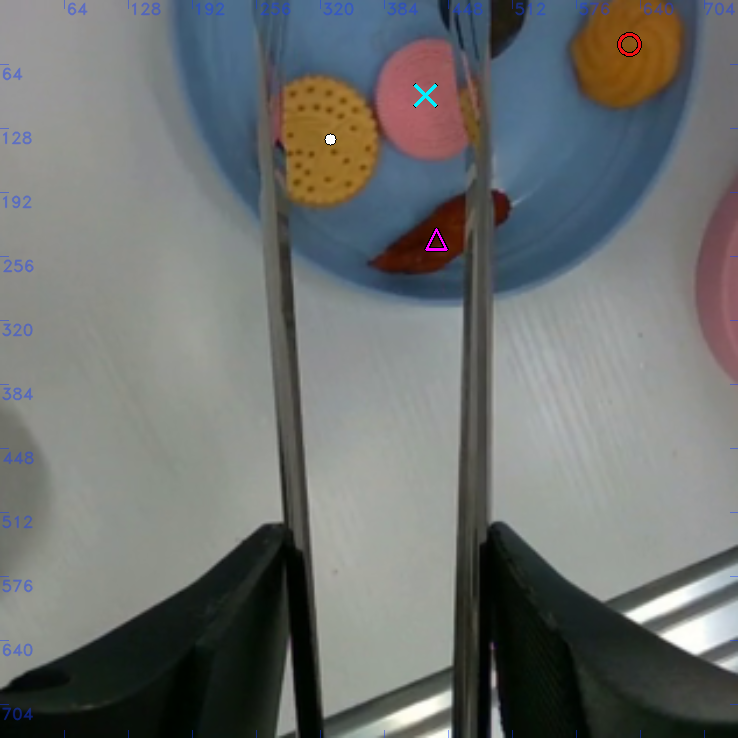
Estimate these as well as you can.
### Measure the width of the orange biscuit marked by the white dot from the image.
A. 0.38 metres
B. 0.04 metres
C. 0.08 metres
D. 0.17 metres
B

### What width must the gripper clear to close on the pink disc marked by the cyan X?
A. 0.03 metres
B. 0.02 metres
A

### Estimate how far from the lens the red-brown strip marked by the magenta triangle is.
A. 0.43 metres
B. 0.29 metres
B

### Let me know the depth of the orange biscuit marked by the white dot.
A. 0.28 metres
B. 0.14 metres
A

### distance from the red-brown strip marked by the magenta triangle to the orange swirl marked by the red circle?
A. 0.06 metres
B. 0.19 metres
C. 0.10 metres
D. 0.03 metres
C

